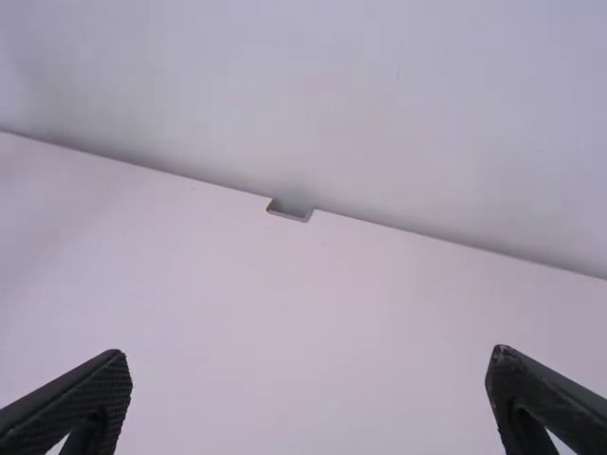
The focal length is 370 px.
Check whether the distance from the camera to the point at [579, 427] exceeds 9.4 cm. no
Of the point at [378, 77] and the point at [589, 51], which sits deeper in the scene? the point at [378, 77]
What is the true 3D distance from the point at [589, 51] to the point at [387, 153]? 21.0 cm
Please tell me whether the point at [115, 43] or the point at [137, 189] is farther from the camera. the point at [137, 189]
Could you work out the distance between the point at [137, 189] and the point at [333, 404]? 42.7 cm
